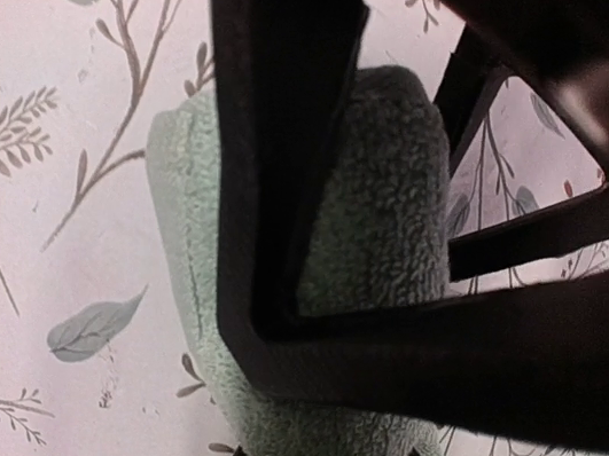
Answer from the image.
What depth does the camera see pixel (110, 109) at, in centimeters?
8.8 cm.
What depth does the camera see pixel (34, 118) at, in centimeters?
8.2 cm.
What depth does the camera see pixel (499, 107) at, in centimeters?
12.7 cm.
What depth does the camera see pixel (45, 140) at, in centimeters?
8.3 cm.
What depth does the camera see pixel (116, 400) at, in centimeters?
8.9 cm.
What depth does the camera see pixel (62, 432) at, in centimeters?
8.4 cm.
